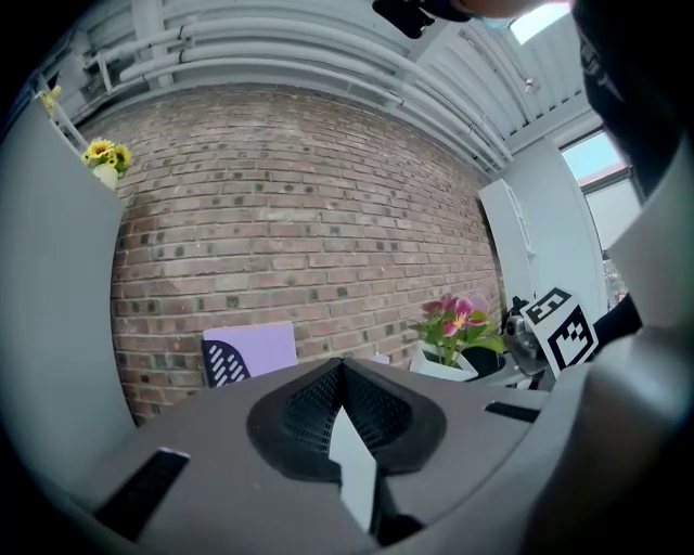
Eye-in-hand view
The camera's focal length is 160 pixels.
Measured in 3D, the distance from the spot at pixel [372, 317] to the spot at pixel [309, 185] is 0.588 m.
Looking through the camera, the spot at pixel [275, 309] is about 0.496 m away.
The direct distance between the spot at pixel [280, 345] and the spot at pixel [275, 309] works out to 0.126 m.
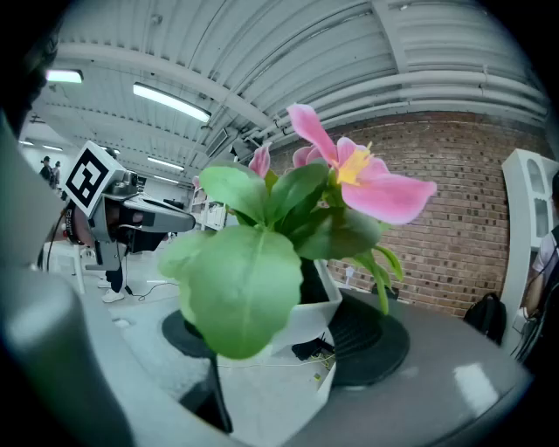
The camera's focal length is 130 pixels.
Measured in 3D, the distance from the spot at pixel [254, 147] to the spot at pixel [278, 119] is 0.916 m.
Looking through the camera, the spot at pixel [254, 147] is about 2.324 m away.
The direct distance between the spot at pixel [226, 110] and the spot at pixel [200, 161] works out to 2.445 m.
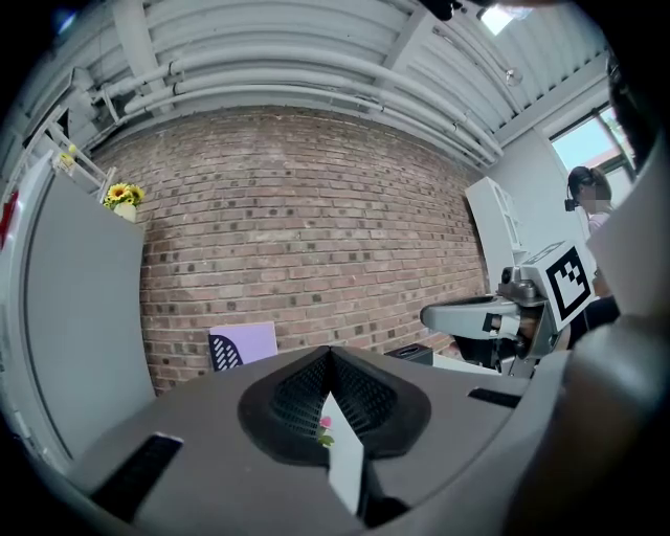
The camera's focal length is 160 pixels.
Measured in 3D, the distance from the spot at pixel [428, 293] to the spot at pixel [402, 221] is 0.478 m.
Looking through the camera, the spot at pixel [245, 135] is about 0.731 m away.
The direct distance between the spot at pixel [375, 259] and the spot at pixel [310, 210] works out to 0.415 m.
